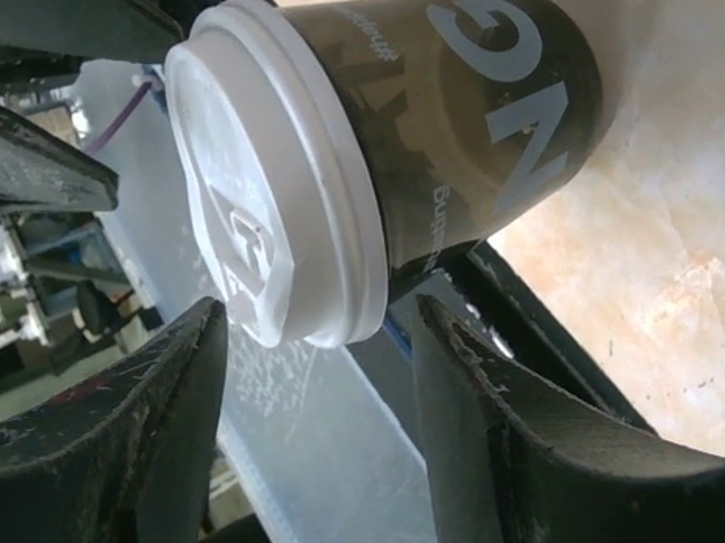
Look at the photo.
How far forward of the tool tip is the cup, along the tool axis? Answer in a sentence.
The approach-axis offset between the TCP and the cup is 2.4 cm.

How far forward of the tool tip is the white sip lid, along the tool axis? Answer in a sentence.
The approach-axis offset between the TCP and the white sip lid is 1.0 cm.

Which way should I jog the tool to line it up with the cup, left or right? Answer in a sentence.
The lateral correction needed for the cup is to the right.

